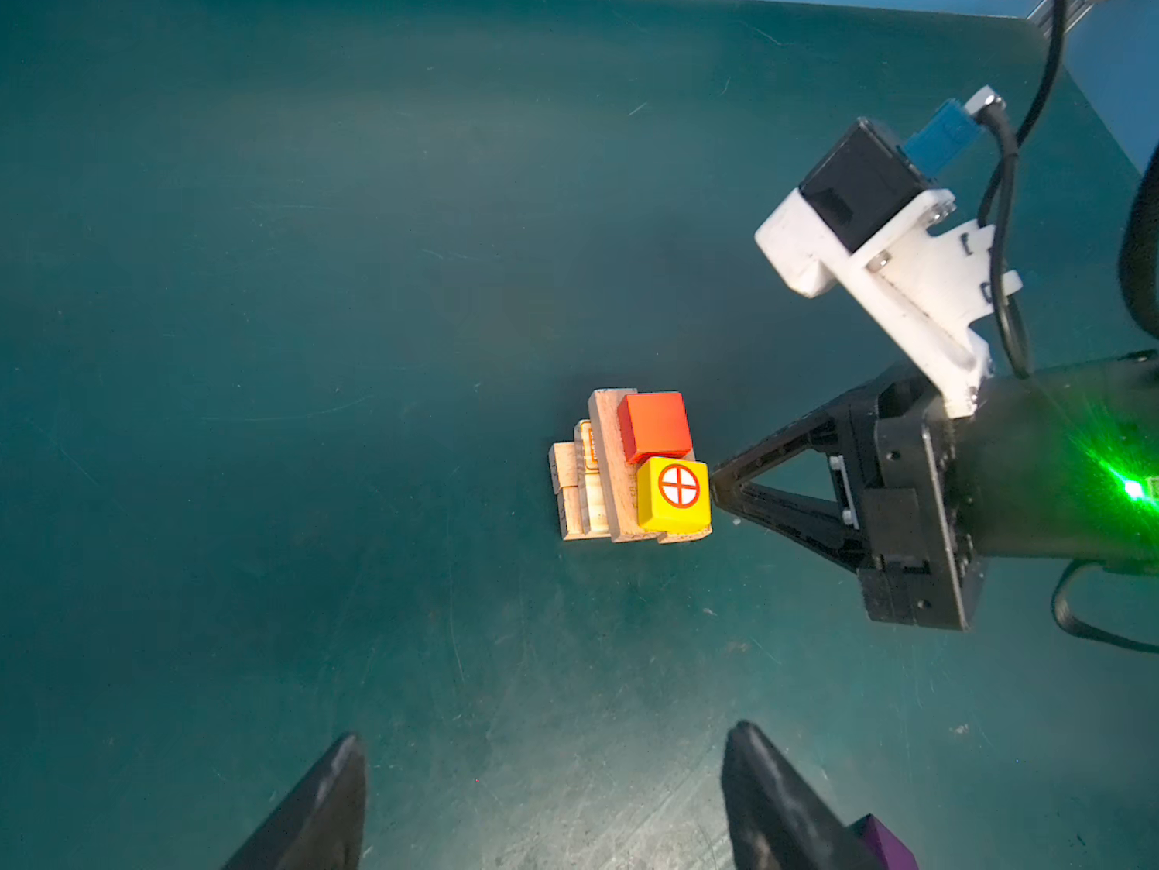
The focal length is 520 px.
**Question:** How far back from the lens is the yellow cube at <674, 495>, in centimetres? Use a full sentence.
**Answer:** The yellow cube at <674, 495> has a depth from the camera of 24.1 cm.

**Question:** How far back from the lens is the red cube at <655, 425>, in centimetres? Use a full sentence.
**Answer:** The red cube at <655, 425> has a depth from the camera of 25.6 cm.

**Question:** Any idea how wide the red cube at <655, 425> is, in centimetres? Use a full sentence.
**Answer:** The width of the red cube at <655, 425> is 3.4 cm.

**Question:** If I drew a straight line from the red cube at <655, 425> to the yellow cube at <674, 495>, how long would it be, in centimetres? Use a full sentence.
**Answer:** The direct distance between the red cube at <655, 425> and the yellow cube at <674, 495> works out to 3.4 cm.

